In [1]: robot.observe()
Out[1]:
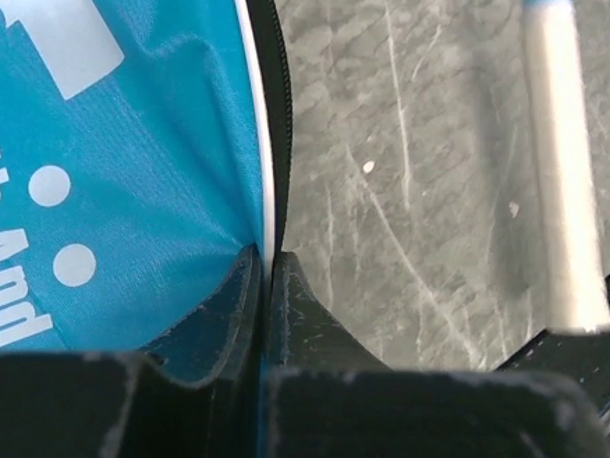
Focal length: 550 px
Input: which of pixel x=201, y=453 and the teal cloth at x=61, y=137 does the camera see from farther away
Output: The teal cloth at x=61, y=137.
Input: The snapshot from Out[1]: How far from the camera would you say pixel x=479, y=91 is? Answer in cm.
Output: 33.4 cm.
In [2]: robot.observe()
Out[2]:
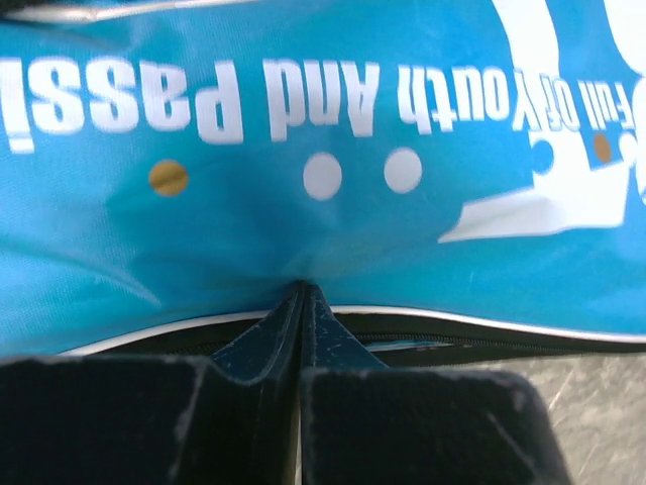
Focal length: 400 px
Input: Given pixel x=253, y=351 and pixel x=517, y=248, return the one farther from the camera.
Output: Pixel x=517, y=248.
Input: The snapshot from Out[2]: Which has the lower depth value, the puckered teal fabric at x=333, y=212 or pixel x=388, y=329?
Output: The puckered teal fabric at x=333, y=212.
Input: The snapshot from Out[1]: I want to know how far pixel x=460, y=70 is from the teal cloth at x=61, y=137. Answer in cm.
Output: 24.6 cm.
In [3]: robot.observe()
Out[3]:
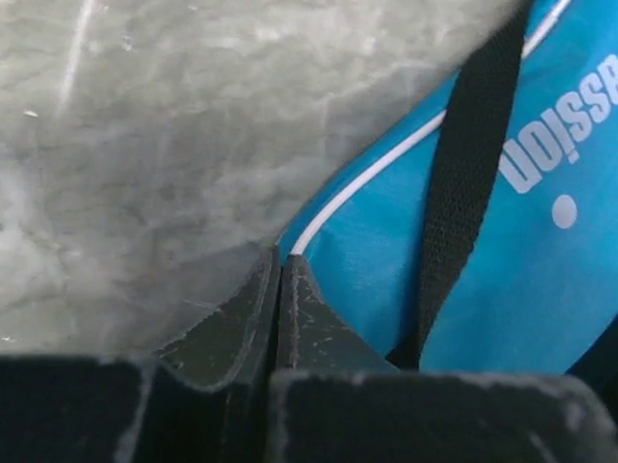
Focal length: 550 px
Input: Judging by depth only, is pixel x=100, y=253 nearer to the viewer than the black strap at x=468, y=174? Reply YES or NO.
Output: YES.
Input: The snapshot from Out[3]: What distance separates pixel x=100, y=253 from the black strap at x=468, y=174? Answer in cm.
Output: 11.3 cm.
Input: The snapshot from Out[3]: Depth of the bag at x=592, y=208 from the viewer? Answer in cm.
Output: 19.4 cm.
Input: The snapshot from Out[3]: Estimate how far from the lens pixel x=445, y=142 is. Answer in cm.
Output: 17.4 cm.
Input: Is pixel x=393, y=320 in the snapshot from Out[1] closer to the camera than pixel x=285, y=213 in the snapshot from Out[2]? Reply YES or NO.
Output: NO.
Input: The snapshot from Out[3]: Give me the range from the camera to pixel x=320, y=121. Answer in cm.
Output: 16.9 cm.
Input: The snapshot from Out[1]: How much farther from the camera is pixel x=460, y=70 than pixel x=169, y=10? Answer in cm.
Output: 17.2 cm.
